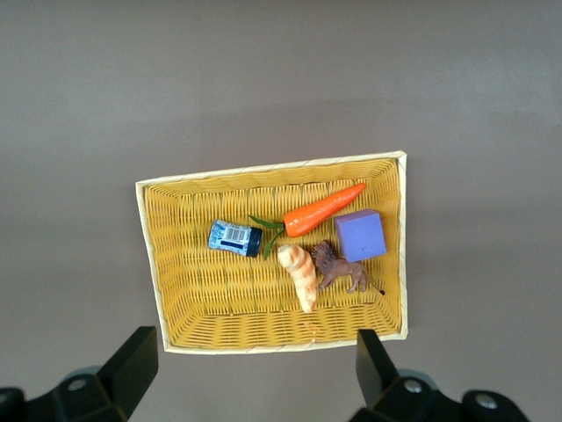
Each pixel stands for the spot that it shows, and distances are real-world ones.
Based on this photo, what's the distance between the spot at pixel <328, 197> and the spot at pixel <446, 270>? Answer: about 0.239 m
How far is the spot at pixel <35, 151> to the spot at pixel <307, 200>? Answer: about 0.446 m
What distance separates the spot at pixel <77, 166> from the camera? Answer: about 0.546 m
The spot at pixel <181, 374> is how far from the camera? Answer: about 0.606 m
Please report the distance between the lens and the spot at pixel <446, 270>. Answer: about 0.566 m
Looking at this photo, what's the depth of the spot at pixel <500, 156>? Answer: about 0.535 m
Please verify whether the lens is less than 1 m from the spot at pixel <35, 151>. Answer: yes
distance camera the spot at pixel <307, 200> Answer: about 0.545 m
